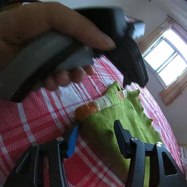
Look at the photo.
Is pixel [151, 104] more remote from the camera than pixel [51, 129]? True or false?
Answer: True
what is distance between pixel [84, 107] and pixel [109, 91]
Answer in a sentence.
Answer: Taking depth into account, pixel [84, 107] and pixel [109, 91] are 11 centimeters apart.
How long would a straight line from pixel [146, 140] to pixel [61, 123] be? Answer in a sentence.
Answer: Pixel [61, 123] lies at a distance from pixel [146, 140] of about 22 centimeters.
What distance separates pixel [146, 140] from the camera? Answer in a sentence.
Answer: The distance from the camera to pixel [146, 140] is 19 centimeters.
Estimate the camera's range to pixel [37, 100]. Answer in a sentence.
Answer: The distance from the camera to pixel [37, 100] is 11 centimeters.
